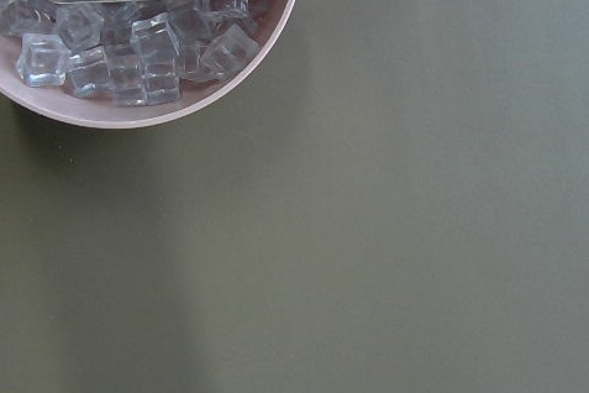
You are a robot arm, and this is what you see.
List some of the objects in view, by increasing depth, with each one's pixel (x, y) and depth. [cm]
1. clear ice cube: [41, 62]; 32.4 cm
2. clear ice cube: [230, 52]; 32.8 cm
3. clear ice cube: [79, 26]; 33.1 cm
4. clear ice cube: [153, 40]; 33.5 cm
5. clear ice cube: [189, 67]; 33.9 cm
6. clear ice cube: [88, 76]; 34.1 cm
7. clear ice cube: [126, 71]; 34.2 cm
8. clear ice cube: [161, 80]; 34.4 cm

